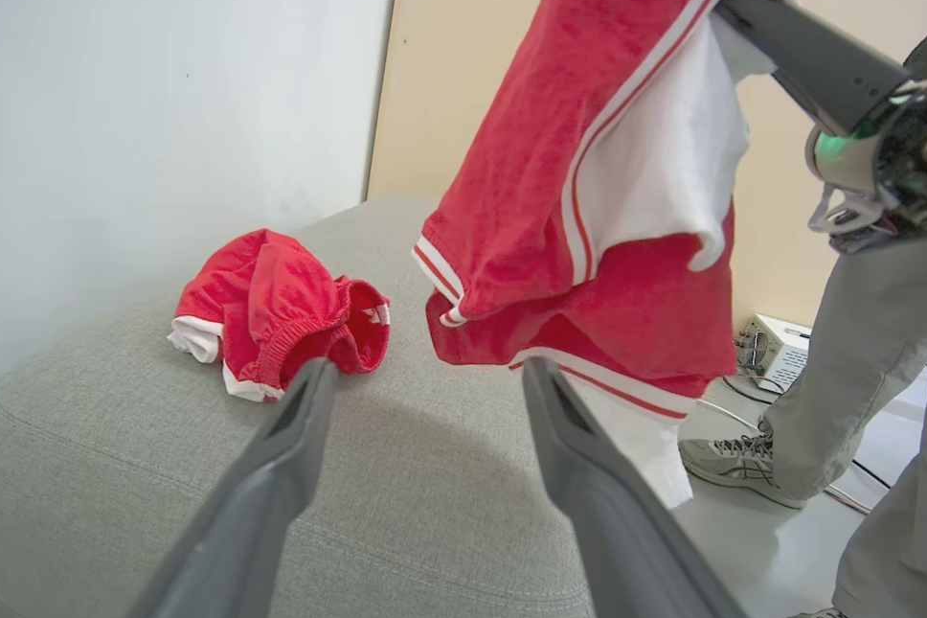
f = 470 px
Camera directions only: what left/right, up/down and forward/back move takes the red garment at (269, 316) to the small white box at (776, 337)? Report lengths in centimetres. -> 121.4 cm right, 2.0 cm down, 106.8 cm forward
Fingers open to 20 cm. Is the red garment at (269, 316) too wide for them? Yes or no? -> no
